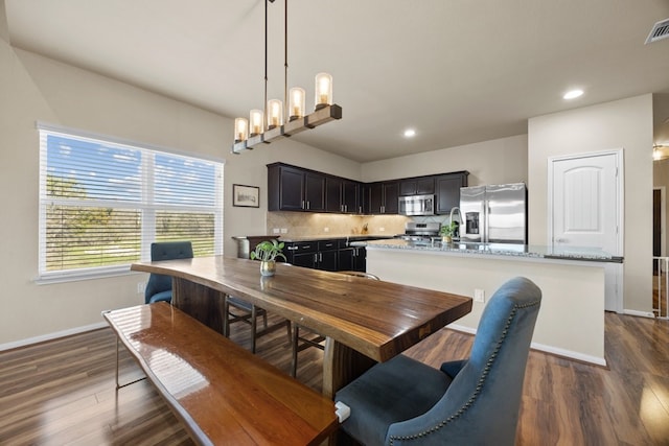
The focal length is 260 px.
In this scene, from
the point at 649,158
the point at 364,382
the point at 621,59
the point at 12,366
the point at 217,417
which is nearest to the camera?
the point at 217,417

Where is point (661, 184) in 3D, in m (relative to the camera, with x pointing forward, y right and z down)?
(6.13, 7.65, -0.91)

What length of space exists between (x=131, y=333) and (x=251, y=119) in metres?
1.85

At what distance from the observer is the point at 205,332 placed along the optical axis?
67.0 inches

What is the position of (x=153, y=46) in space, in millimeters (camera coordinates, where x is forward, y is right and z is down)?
(2412, -1672, -1629)

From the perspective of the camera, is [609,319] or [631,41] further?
[609,319]

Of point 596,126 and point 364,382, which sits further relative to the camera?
point 596,126

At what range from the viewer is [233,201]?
13.3ft

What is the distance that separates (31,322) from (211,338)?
2408mm

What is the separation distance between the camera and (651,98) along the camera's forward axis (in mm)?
3279

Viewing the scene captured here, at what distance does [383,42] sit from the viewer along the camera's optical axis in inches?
93.0

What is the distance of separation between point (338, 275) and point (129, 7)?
101 inches

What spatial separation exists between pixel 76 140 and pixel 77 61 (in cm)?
79

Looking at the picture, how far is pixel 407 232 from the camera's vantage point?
6.02 m

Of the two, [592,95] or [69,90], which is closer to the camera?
[69,90]

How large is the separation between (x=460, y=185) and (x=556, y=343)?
3.35 metres

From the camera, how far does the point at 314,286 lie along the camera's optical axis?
1551mm

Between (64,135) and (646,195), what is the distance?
683cm

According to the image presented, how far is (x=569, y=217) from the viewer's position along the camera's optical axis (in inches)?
148

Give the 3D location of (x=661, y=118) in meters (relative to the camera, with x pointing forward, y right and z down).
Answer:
(3.93, 4.90, -1.57)

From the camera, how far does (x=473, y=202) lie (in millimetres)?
4613

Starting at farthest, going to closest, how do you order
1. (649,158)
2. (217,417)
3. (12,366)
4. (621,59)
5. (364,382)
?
(649,158)
(621,59)
(12,366)
(364,382)
(217,417)

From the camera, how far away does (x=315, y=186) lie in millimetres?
5168
